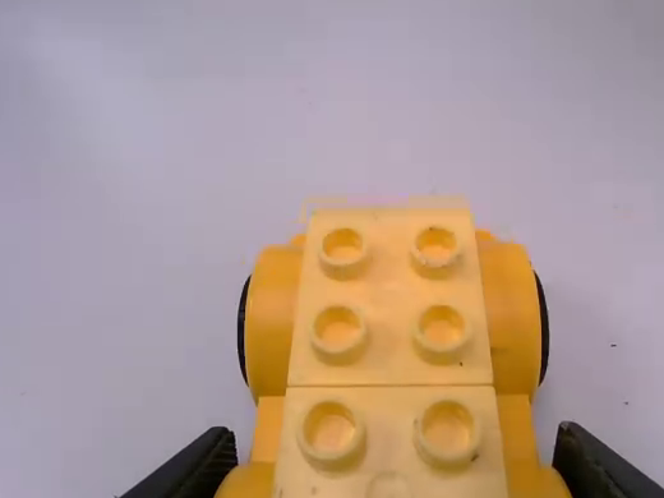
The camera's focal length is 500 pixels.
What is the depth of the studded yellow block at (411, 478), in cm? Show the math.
Real size ~ 3.3 cm
Opposite edges: (275, 478), (505, 478)
Apparent size = 505 - 275 = 230 px
Distance from the camera = focal length * real size / apparent size = 500 * 3.3 / 230 = 7.2 cm
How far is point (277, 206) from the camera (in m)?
0.15
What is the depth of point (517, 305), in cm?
9.5
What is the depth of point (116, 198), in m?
0.16
